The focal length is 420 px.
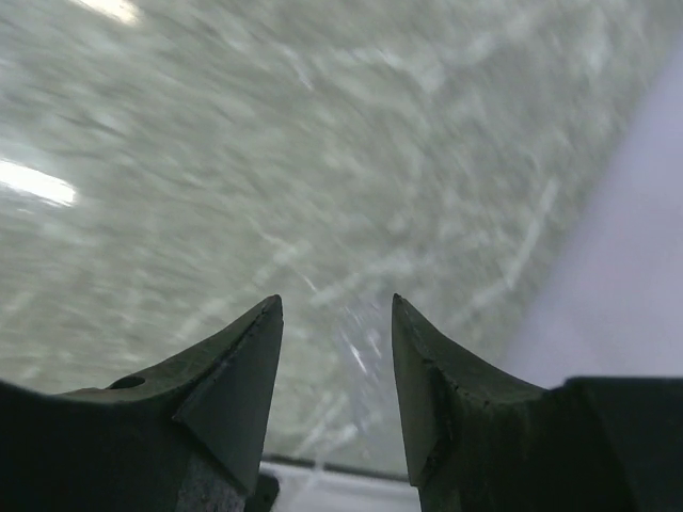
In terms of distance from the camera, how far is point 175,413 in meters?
0.06

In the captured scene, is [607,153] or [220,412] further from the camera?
[607,153]

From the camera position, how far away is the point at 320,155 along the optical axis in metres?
0.29

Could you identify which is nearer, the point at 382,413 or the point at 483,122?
the point at 483,122

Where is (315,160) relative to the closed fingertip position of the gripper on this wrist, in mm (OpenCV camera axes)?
(-18, -83, 141)

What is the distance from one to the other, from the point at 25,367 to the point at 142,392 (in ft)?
0.93

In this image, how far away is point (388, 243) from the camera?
32.5cm

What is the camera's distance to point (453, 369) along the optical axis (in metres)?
0.08

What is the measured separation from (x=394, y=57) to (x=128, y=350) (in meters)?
0.27

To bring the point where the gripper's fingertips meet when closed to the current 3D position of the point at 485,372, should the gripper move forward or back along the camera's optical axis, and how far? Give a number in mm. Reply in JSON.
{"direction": "back", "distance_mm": 68}

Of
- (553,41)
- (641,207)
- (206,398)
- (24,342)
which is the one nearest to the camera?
(206,398)

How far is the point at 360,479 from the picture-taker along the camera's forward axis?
388 mm

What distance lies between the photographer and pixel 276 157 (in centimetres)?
28.2

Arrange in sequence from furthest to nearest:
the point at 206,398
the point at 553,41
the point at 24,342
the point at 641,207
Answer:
the point at 641,207 → the point at 553,41 → the point at 24,342 → the point at 206,398

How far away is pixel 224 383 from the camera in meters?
0.08

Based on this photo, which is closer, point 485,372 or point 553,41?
point 485,372

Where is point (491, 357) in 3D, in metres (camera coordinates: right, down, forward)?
(0.132, 0.097, 0.391)

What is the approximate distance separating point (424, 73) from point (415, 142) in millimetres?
48

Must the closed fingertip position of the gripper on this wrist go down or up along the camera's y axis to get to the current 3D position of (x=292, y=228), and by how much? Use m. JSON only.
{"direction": "up", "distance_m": 0.036}

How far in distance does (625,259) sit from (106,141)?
394 millimetres

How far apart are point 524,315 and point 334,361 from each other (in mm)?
182

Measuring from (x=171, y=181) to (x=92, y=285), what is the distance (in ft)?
0.28

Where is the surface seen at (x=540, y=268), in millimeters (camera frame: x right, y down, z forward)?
(171, 13, 376)

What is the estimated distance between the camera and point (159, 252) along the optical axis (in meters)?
0.28

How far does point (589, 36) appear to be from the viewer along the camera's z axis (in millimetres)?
321

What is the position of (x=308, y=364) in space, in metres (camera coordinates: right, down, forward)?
(-0.033, 0.089, 0.337)

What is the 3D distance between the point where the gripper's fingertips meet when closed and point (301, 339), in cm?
18.9
